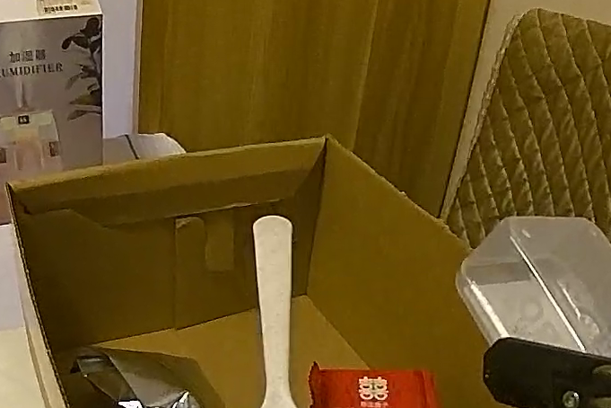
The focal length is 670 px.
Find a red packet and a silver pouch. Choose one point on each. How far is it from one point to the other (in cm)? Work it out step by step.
Red packet: at (376, 404), depth ≈ 31.2 cm
Silver pouch: at (147, 400), depth ≈ 30.7 cm
Offset in the image plane ≈ 10.7 cm
Depth offset = 31.2 - 30.7 = 0.5 cm
Straight-line distance = √(offset in the image plane² + depth offset²) = √(10.7² + 0.5²) = 10.7 cm
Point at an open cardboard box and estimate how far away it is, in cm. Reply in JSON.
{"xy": [380, 220], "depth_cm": 40.3}
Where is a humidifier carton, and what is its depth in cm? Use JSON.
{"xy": [21, 103], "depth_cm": 49.0}
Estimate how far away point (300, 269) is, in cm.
49.1
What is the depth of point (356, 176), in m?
0.413
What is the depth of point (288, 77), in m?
0.771
